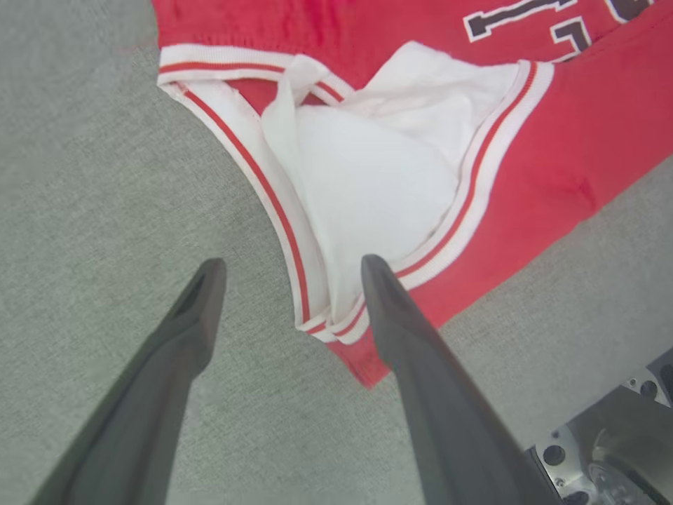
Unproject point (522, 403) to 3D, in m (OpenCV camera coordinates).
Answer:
(0.109, 0.088, 0.209)

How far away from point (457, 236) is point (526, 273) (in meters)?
0.059

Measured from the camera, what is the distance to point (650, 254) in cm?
20.5

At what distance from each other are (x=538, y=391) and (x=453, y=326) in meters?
0.070

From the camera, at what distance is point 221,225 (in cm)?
17.3

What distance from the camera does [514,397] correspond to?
0.207 m

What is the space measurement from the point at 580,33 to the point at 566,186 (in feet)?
0.272

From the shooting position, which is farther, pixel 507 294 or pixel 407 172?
pixel 507 294

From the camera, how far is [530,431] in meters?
0.211

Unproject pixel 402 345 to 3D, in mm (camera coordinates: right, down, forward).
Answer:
(15, 21, 79)

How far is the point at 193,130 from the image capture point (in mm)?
170

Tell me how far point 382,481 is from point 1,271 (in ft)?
0.799

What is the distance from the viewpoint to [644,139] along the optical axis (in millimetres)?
184

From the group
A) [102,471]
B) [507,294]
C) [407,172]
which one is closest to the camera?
[102,471]

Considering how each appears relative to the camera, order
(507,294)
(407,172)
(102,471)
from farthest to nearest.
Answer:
1. (507,294)
2. (407,172)
3. (102,471)

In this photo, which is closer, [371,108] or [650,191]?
[371,108]

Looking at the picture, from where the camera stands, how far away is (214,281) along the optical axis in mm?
92

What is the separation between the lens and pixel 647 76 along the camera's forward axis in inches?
7.17

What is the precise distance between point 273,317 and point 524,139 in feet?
0.502

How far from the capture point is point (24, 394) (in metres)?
0.173

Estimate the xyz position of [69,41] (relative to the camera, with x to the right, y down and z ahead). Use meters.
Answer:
(-0.143, -0.113, 0.165)

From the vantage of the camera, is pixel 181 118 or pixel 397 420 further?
pixel 397 420

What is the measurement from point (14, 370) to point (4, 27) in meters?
0.191
